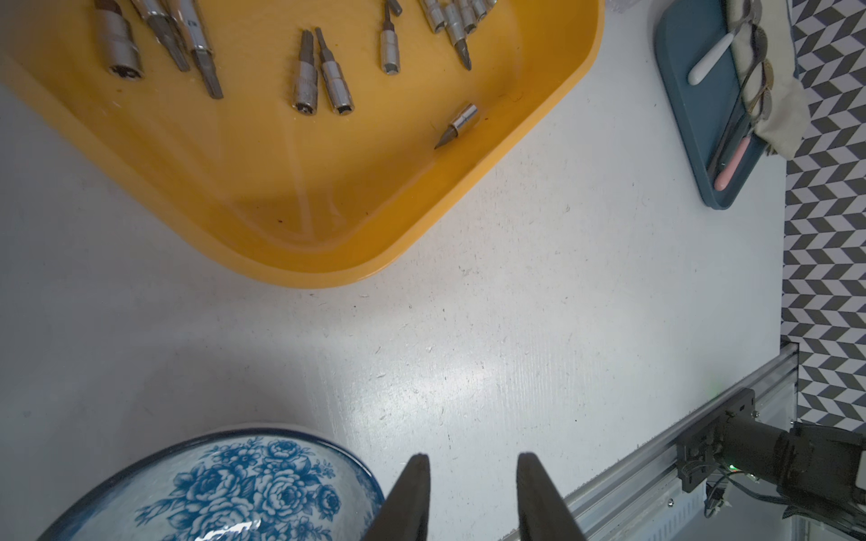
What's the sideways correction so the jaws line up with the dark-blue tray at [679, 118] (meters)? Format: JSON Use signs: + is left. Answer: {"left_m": -0.264}
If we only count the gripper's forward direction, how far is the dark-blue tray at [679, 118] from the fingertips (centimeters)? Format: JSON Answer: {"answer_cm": 32.3}
